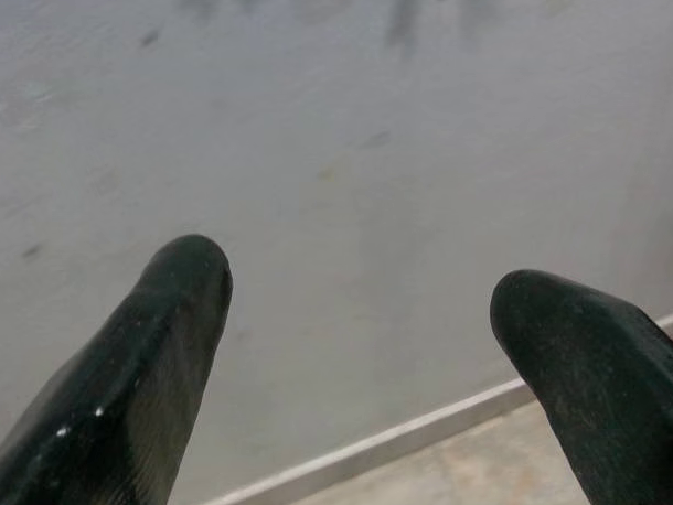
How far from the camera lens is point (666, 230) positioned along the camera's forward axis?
0.87 metres

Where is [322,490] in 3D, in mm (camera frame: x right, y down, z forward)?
(-27, 462, 871)

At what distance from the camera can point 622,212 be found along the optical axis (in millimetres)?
804

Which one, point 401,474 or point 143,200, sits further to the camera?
point 401,474

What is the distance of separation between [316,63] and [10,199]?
327 millimetres

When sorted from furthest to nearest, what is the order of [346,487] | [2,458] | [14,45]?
[346,487] → [14,45] → [2,458]

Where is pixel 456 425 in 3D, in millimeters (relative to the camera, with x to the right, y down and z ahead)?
(247, 358, 930)

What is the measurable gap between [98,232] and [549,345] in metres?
0.49

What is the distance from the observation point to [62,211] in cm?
45.1

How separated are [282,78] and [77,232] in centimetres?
26.6

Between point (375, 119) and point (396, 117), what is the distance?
27mm

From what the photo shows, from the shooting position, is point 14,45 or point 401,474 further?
point 401,474

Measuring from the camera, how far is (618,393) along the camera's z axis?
66mm

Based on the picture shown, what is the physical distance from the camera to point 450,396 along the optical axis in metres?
0.90

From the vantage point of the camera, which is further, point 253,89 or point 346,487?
point 346,487

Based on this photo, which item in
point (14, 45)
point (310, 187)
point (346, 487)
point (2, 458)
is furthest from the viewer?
point (346, 487)

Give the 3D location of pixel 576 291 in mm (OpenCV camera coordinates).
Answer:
(44, 7, 82)

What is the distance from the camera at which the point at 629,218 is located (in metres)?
0.82

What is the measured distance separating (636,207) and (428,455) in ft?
2.03

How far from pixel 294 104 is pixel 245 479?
660 mm

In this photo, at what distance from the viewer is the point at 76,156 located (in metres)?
0.43

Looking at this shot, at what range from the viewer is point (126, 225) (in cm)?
48.2

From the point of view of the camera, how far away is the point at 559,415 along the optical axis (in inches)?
3.20
